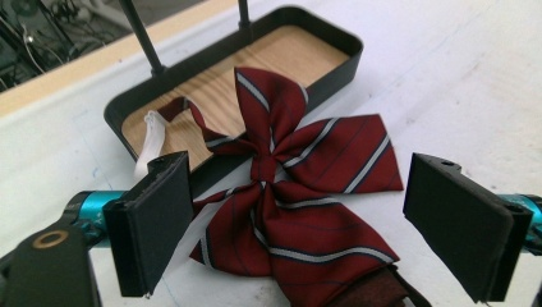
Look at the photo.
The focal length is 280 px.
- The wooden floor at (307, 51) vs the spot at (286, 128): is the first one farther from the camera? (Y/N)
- Y
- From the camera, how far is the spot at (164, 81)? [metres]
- 0.231 metres
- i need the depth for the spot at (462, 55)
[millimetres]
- 260 millimetres
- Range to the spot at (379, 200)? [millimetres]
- 186 millimetres
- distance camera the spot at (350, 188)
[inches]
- 7.2 inches
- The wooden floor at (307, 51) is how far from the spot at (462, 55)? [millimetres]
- 146 millimetres
